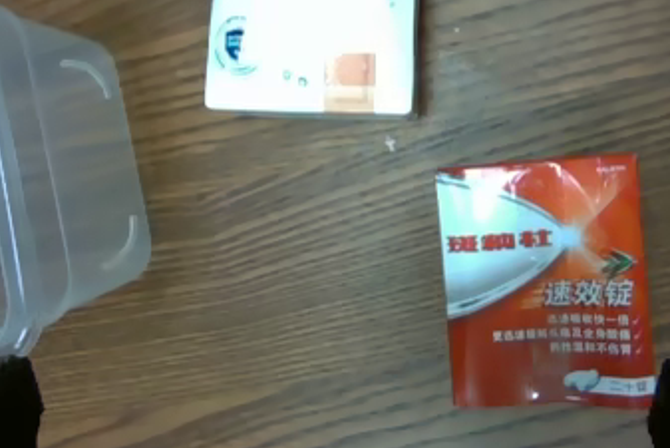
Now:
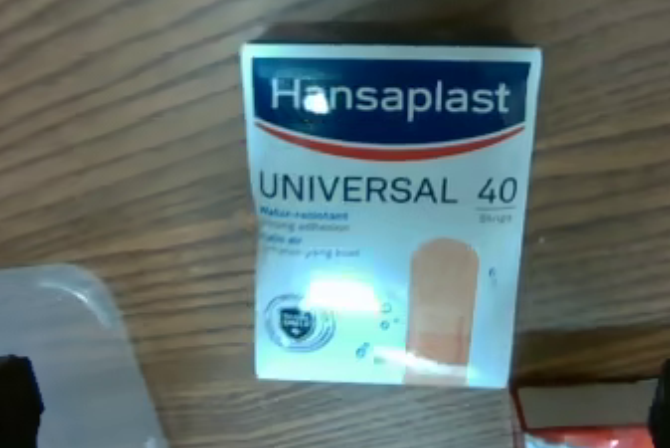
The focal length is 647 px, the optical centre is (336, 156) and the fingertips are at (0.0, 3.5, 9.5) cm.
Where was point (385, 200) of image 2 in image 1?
out of view
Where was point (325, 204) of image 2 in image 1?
out of view
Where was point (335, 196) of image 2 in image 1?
out of view
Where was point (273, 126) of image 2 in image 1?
out of view
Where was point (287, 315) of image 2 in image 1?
[231, 37]
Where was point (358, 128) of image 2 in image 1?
out of view
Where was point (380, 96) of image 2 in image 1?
out of view
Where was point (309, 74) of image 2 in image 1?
out of view
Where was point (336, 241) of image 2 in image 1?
out of view
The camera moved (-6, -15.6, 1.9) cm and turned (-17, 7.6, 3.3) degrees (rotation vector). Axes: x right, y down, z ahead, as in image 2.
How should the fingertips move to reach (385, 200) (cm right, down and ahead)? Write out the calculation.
In image 1: out of view, so can't triangulate
Estimated depth ≈ 17.9 cm
Right of the camera = (x - centre x) * depth / focal length = (385 - 336) * 17.9 / 647 = 1.4 cm
Down from the camera = (y - centre y) * depth / focal length = (200 - 156) * 17.9 / 647 = 1.2 cm
From the fingertips = (right, down, depth) - fingertips = (1.4, 1.2, 17.9) - (0.0, 3.5, 9.5) = (1.4, -2.3, 8.4) cm
If I closed now, would that point be between the fingertips? no
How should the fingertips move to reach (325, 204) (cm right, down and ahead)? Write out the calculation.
In image 1: out of view, so can't triangulate
Estimated depth ≈ 18.0 cm
Right of the camera = (x - centre x) * depth / focal length = (325 - 336) * 18.0 / 647 = -0.3 cm
Down from the camera = (y - centre y) * depth / focal length = (204 - 156) * 18.0 / 647 = 1.3 cm
From the fingertips = (right, down, depth) - fingertips = (-0.3, 1.3, 18.0) - (0.0, 3.5, 9.5) = (-0.3, -2.2, 8.5) cm
If I closed now, would that point be between the fingertips? no
